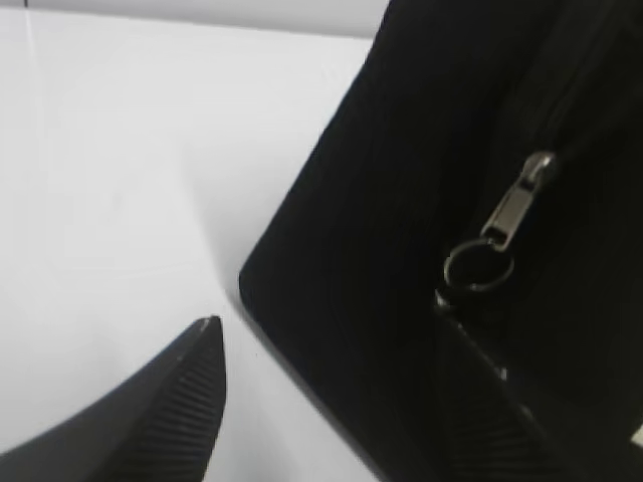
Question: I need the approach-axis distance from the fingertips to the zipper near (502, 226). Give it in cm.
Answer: About 6.5 cm

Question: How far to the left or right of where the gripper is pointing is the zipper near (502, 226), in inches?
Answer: Right by 2.4 in

